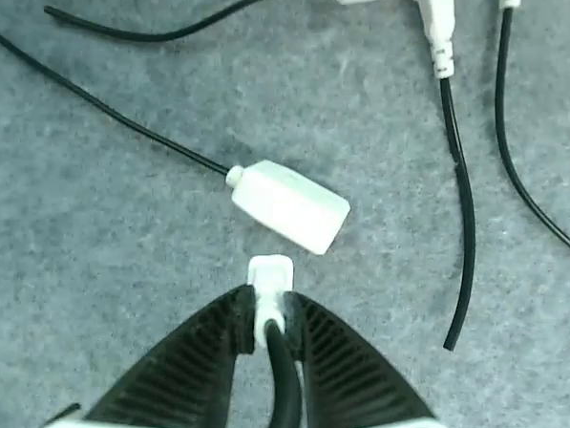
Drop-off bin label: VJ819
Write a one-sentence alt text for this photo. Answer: A dark gripper holds a white connector on a black cable above a grey surface scattered with other white connectors and black cables.
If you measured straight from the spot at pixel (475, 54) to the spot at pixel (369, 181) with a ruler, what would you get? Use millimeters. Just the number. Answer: 71
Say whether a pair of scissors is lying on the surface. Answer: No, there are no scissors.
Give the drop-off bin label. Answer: VJ819
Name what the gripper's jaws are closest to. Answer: A white connector with a black cable
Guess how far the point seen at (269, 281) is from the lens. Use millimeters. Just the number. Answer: 138
